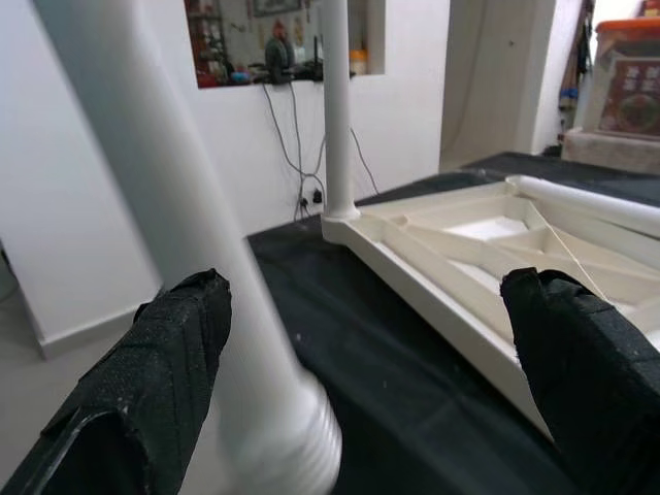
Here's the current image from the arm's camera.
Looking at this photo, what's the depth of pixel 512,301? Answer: roughly 9.4 cm
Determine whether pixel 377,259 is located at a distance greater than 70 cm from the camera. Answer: no
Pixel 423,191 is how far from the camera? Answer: roughly 68.4 cm
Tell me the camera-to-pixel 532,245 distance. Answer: roughly 46.4 cm
